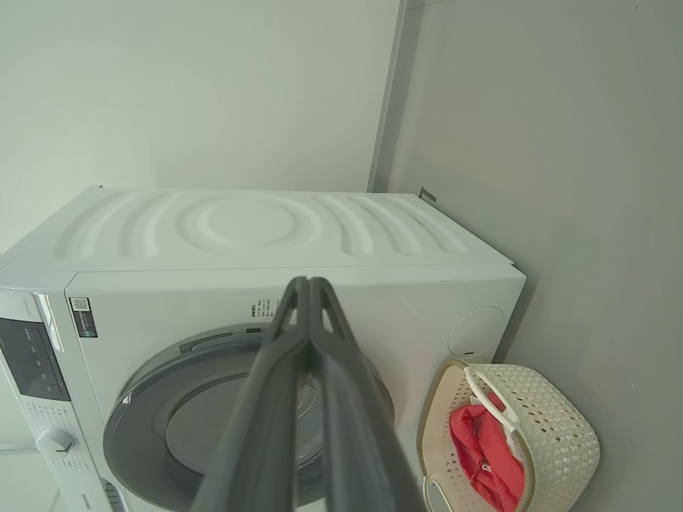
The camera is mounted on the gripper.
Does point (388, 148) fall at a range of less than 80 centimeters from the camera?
No
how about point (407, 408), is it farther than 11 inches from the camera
Yes
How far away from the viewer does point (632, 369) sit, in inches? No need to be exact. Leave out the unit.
18
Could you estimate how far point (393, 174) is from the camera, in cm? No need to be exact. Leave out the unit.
111
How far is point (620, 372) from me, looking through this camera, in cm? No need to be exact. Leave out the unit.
47
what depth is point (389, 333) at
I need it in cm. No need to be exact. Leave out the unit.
54
